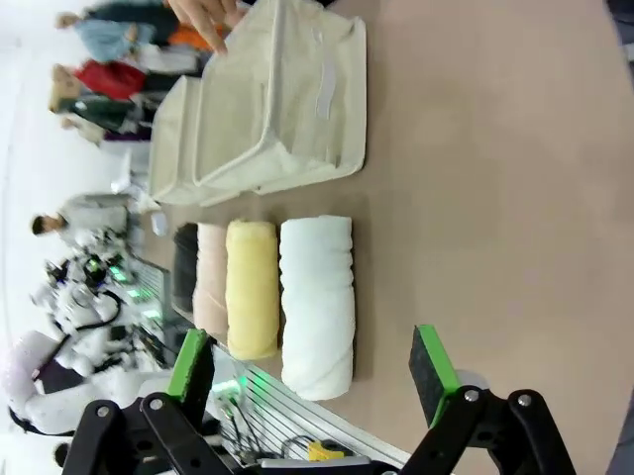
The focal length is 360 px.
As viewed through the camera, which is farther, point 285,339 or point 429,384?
point 285,339

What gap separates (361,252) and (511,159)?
20.4cm

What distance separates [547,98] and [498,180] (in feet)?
0.282

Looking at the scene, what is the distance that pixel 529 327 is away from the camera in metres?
0.253

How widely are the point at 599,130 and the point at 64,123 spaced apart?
526.5 centimetres

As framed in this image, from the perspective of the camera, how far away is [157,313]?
6.727 feet

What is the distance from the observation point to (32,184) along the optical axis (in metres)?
3.521

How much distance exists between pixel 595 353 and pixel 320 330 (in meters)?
0.273

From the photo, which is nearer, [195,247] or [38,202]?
[195,247]

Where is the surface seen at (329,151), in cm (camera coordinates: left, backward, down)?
(-1.3, -39.3, -10.4)

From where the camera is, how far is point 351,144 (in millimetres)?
409

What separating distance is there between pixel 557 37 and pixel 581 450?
13.71 inches

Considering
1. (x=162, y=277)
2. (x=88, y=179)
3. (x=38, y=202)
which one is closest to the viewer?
(x=162, y=277)

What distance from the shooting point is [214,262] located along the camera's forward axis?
0.663 m

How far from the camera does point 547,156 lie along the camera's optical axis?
0.242 m

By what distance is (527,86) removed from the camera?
250 mm

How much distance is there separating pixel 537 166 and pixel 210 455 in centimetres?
29.3

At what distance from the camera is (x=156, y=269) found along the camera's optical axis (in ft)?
7.227

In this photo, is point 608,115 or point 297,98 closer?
point 608,115

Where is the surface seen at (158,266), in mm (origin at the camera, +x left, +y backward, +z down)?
(1048, -2182, 148)

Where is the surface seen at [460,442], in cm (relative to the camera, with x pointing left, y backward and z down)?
(-3.8, -8.0, 5.3)

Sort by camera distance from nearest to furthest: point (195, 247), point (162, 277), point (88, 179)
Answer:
point (195, 247)
point (162, 277)
point (88, 179)

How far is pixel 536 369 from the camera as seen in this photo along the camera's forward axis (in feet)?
0.801
